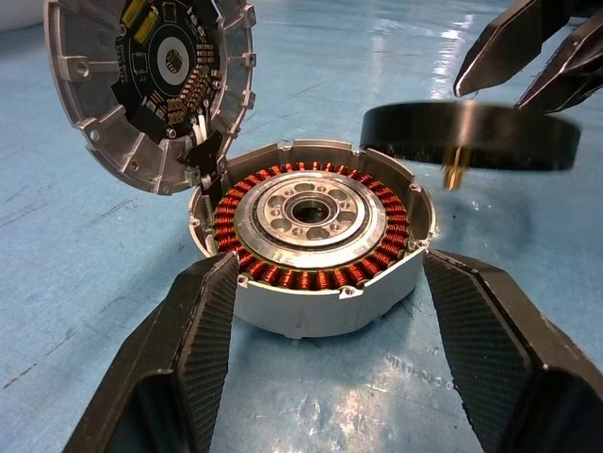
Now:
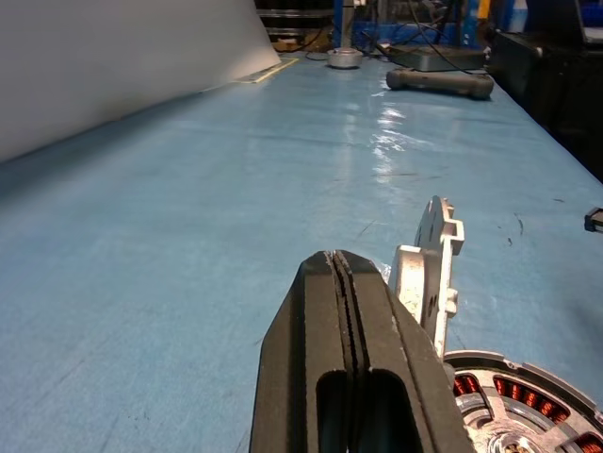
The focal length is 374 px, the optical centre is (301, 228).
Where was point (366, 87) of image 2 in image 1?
out of view
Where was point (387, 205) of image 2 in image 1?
[345, 72]
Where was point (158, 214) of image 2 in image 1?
hidden
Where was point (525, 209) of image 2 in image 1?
hidden
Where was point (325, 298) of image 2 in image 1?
on the gripper
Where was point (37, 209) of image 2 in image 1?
[18, 62]
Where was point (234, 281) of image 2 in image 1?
hidden
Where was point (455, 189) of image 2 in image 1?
[426, 64]
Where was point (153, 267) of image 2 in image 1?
hidden
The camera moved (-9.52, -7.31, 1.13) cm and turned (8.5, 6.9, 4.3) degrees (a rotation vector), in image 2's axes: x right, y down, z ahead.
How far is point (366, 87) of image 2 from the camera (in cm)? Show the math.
Same point in image 1: out of view, so can't triangulate
Estimated depth ~ 78.7 cm
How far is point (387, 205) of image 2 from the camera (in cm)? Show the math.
Same point in image 1: (345, 72)
Lens distortion: small
With the camera's turn undone = (345, 72) rotated by (-8.5, -6.9, -4.3) degrees = (290, 133)
Parallax in x = 290 - 387 = -97 px
Pixels from centre = 290 - 301 = -11 px
Depth = (focal length * move right - pixels from centre * move ahead) / parallax = (374 * (-9.52) - (-11) * 1.13) / (-97) = (-3560.48 - (-12.43)) / (-97) = -3548.05 / (-97) = 36.6 cm
